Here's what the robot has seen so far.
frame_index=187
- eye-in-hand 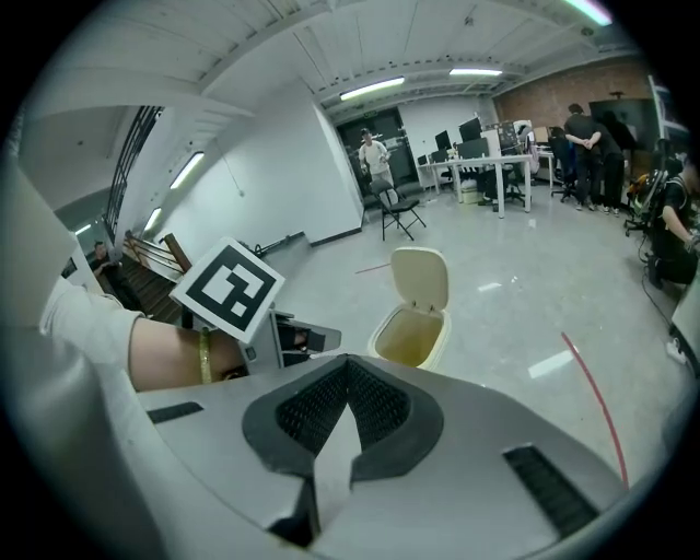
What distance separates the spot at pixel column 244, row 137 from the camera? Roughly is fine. About 2.1m
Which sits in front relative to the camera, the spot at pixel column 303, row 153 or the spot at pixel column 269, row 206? The spot at pixel column 303, row 153
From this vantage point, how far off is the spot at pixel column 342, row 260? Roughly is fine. About 2.1m
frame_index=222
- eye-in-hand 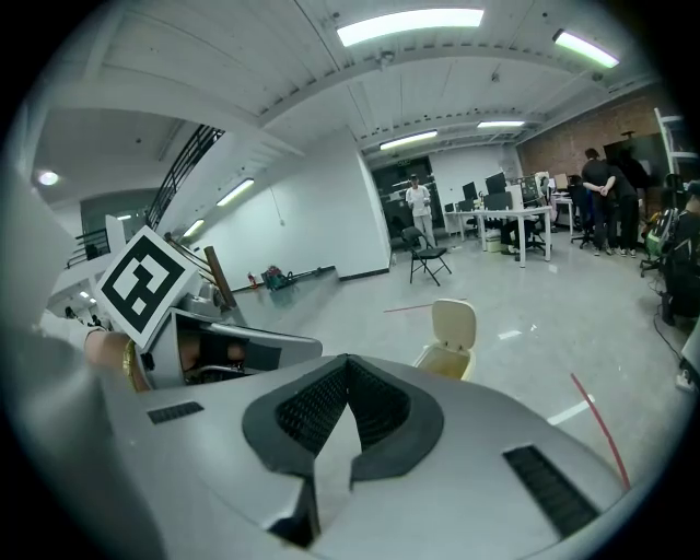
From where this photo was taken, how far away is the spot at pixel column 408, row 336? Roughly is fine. About 1.3m
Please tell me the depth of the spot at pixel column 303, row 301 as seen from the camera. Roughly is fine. About 2.1m
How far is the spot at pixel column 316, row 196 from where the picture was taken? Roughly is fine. About 3.0m
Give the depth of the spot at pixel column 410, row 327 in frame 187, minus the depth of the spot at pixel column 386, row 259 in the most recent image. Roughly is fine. -2.5m
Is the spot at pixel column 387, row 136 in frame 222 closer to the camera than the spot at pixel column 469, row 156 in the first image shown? No
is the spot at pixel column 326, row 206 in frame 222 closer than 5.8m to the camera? Yes
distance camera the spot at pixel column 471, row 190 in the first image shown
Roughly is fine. About 2.1m
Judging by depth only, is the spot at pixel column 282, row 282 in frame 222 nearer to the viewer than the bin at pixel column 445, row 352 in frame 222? No
